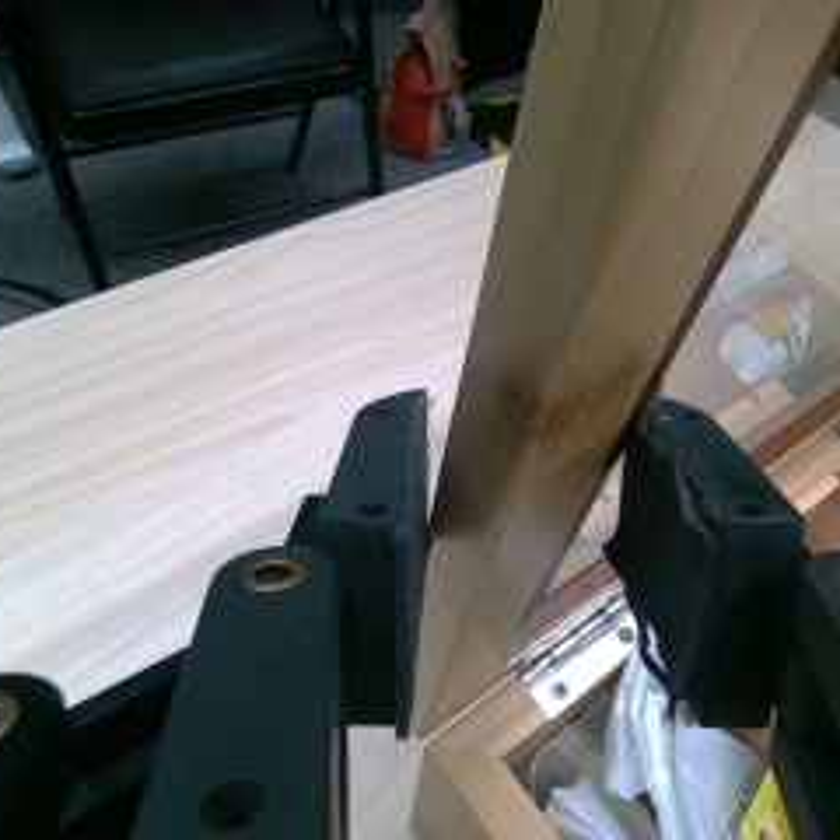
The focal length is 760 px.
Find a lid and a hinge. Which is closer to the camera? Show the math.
Lid: at (691, 194), depth ~ 7.2 cm
Hinge: at (582, 652), depth ~ 18.8 cm
Comparison: 7.2 < 18.8
Closer to the camera: lid
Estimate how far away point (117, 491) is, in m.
0.29
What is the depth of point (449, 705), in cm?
16.7
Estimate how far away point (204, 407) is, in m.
0.32
